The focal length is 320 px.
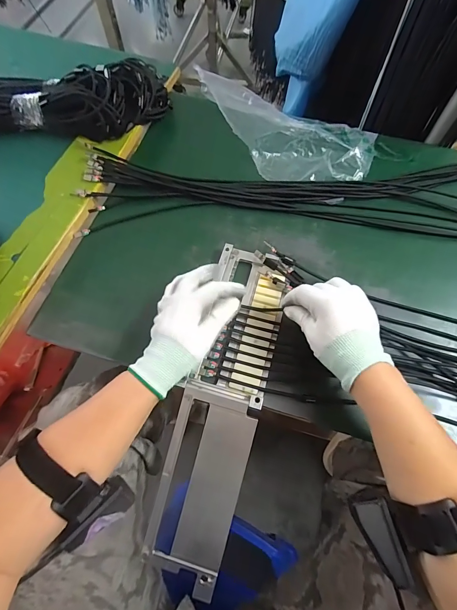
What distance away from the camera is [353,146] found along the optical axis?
0.537 meters

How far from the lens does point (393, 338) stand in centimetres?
40.7

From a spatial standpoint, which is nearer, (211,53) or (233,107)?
(233,107)

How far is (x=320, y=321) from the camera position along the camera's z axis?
0.329m

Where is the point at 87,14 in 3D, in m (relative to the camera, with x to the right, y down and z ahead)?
(-0.925, -1.898, 2.114)

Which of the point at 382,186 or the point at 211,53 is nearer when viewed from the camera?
the point at 382,186

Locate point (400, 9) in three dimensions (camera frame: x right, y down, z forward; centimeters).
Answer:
(29.2, -50.0, 54.6)

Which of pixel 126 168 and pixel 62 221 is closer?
pixel 62 221

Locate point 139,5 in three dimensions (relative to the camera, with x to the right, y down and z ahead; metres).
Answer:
(-0.359, -1.203, 1.298)

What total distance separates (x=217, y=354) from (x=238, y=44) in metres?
2.412

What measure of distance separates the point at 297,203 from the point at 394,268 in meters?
0.170

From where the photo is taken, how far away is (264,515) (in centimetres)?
96.0

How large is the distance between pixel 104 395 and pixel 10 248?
10.59 inches

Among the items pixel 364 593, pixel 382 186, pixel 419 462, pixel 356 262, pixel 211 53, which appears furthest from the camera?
pixel 211 53

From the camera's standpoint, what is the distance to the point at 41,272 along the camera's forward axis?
16.73 inches

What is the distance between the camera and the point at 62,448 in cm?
29.6

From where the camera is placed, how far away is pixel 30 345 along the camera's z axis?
49.6 centimetres

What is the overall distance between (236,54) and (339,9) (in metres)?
1.817

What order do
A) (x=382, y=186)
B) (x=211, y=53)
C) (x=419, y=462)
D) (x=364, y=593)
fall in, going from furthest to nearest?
(x=211, y=53), (x=382, y=186), (x=364, y=593), (x=419, y=462)

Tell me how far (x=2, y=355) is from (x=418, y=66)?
0.908 meters

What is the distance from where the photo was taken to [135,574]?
0.376 metres

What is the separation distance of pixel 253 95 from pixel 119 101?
210 mm

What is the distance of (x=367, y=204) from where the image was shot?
490mm
